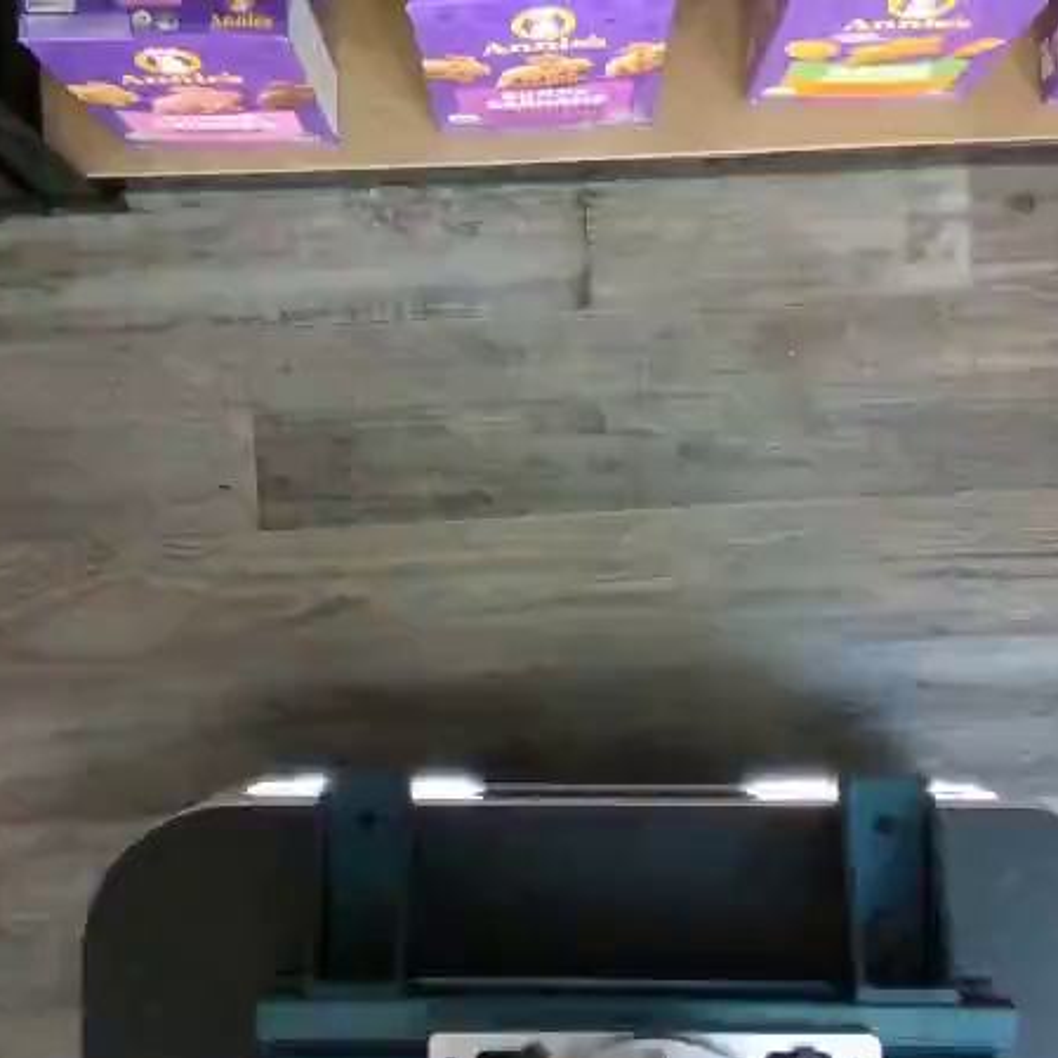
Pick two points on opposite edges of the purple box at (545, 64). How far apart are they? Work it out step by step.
Physical span ≈ 13.7 cm
Opposite edges: (422, 64), (660, 64)
Span in the image = 660 - 422 = 238 px
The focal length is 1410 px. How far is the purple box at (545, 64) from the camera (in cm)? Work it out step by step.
Depth = focal length × physical span / span in the image = 1410 × 13.7 / 238 = 81.2 cm
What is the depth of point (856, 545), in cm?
98.5
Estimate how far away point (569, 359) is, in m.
0.991
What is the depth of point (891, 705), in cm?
98.2
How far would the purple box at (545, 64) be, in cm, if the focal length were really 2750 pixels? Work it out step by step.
Depth = focal length × physical span / span in the image = 2750 × 13.7 / 238 = 158.3 cm
